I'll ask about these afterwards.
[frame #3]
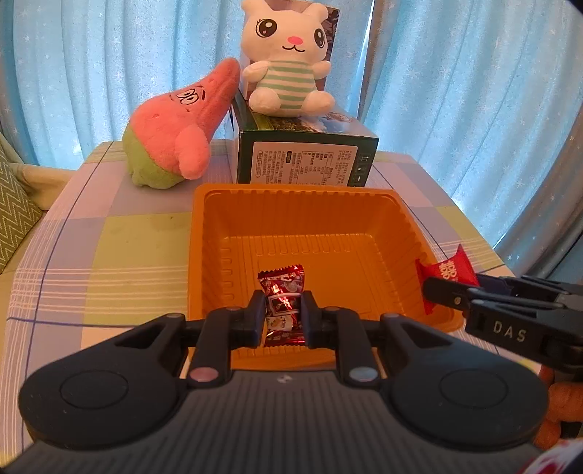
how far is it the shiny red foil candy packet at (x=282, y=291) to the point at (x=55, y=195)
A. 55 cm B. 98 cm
B
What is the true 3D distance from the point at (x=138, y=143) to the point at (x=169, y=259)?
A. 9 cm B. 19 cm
B
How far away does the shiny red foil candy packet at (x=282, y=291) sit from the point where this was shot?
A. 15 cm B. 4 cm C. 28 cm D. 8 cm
A
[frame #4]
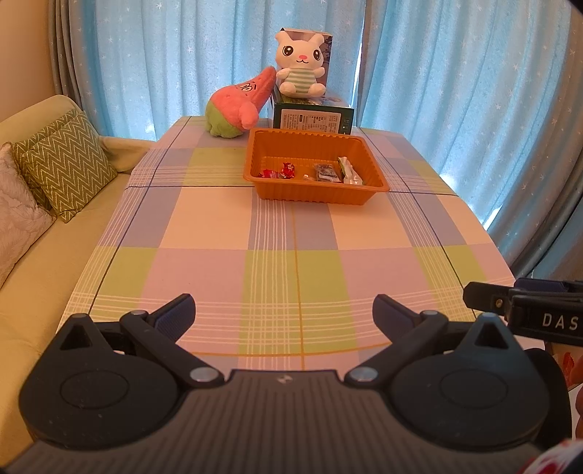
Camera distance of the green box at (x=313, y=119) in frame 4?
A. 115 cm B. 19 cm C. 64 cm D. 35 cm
C
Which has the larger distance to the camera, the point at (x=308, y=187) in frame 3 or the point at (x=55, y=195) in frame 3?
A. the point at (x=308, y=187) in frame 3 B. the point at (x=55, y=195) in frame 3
B
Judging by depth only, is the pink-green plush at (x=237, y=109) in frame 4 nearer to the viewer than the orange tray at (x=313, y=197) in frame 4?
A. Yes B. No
B
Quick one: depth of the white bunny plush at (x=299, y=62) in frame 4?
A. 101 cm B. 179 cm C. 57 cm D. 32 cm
C
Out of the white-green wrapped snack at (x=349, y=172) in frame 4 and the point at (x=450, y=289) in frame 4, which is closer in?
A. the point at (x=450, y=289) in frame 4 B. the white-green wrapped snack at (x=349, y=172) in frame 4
A
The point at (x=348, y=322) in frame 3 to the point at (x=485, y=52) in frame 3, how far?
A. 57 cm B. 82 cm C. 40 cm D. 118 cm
B
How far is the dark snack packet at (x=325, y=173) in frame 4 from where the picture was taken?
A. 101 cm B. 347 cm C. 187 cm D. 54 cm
D
